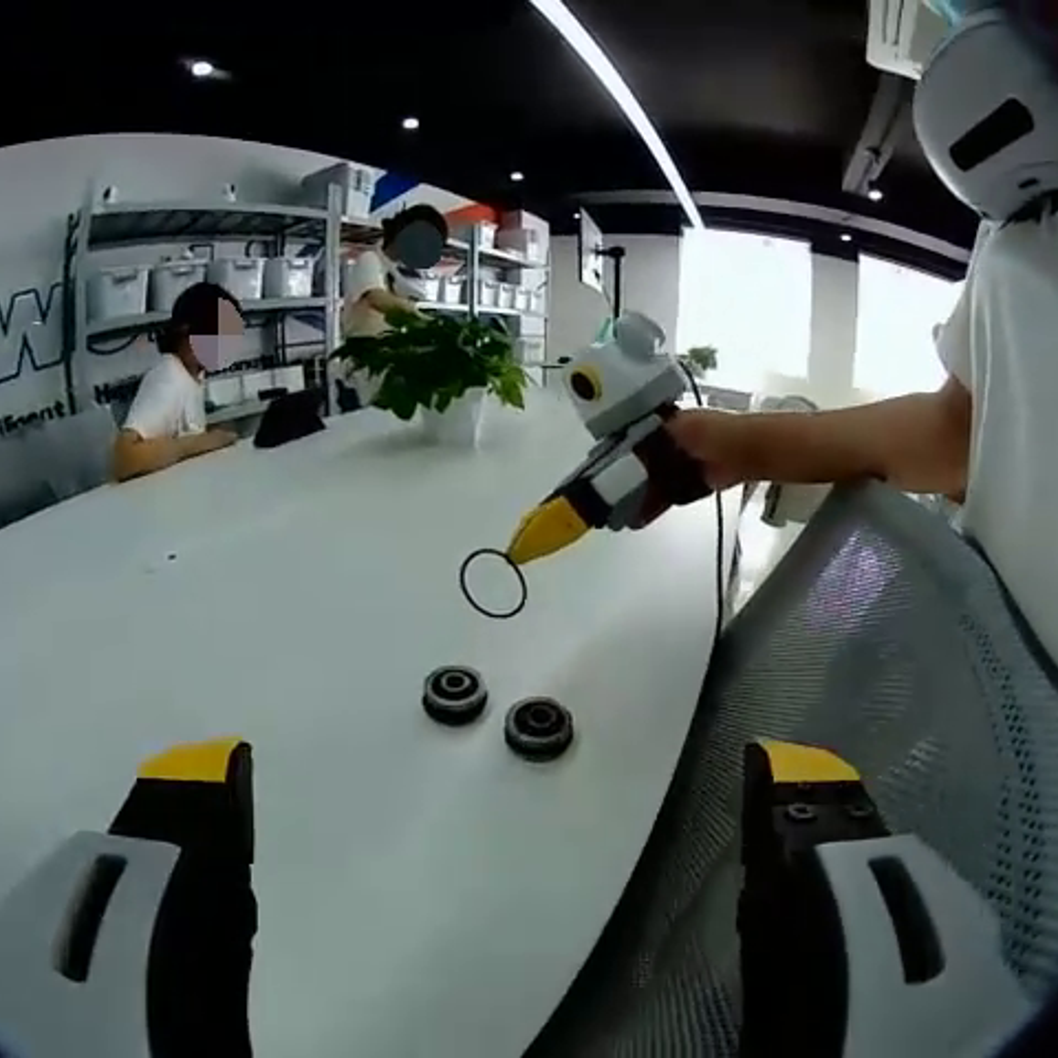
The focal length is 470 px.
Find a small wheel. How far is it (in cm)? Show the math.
Pixel: (452, 693)
Opposite edges: (424, 695), (486, 695)
Apparent size = 486 - 424 = 62 px
Real size ~ 4.1 cm
Depth = focal length * real size / apparent size = 470 * 4.1 / 62 = 31.1 cm
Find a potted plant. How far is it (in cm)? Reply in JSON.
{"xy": [439, 364], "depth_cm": 88.8}
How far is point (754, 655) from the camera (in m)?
0.31
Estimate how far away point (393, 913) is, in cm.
16.6
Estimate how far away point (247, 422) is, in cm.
230.6
